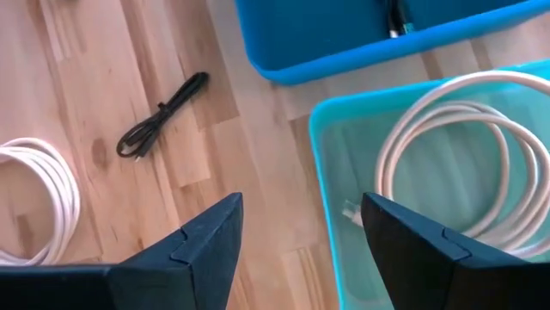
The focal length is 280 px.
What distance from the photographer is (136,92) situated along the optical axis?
28.9cm

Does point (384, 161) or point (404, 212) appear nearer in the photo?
point (404, 212)

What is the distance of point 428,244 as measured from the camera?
0.067 m

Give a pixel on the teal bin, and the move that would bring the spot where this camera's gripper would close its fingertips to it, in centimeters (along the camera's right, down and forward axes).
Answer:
[345,164], offset (5.0, -1.0, 15.3)

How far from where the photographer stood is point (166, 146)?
28.4cm

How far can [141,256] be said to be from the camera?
0.061 meters

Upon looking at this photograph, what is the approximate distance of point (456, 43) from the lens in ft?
0.833

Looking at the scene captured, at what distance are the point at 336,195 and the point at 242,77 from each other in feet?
0.480

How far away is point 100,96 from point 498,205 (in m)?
0.397

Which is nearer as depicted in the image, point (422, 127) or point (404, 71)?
point (422, 127)

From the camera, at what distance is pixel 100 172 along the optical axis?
11.47 inches

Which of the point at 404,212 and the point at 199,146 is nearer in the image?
the point at 404,212

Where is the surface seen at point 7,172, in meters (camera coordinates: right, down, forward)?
(-0.300, 0.019, 0.303)

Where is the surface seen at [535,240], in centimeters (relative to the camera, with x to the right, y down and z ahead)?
(21.9, 7.3, 23.7)

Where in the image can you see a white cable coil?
[447, 164]

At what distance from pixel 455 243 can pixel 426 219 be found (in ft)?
0.050

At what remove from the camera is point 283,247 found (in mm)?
269

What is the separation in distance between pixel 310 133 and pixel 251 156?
90 mm

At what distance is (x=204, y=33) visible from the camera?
28.3cm
